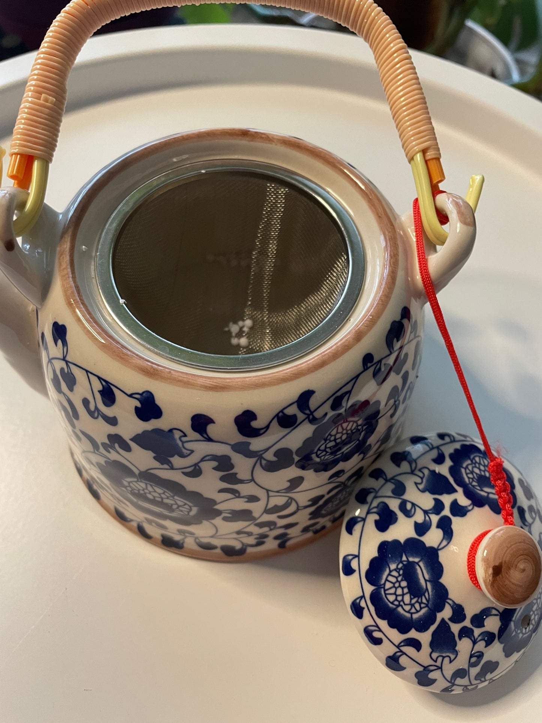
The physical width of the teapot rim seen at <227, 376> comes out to 9.3 centimeters.
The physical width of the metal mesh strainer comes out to 8.3 centimeters.
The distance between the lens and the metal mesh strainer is 35.0 centimeters.
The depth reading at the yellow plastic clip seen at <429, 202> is 26.9 centimeters.
